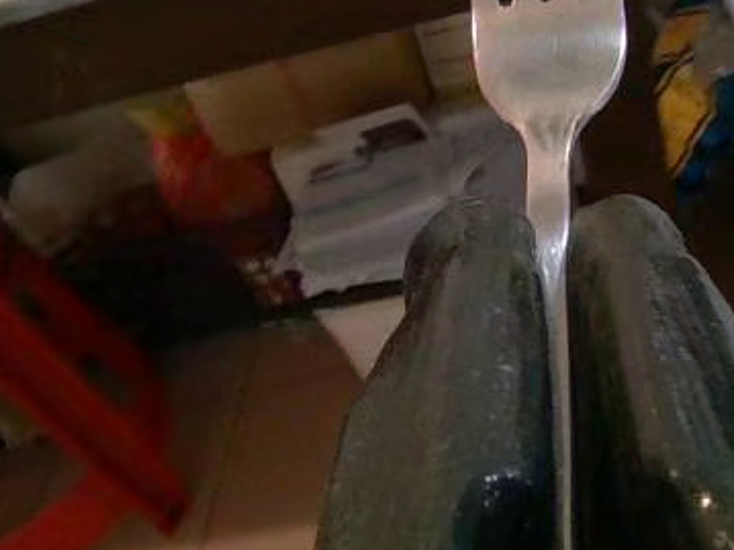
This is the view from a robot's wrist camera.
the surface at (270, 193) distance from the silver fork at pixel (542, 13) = 111.6 cm
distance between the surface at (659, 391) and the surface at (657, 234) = 2.4 cm
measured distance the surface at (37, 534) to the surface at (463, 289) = 111.6 cm
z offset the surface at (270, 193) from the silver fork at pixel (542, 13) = 110.1 cm
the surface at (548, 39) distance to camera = 11.8 cm
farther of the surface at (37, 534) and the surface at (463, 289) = The surface at (37, 534)
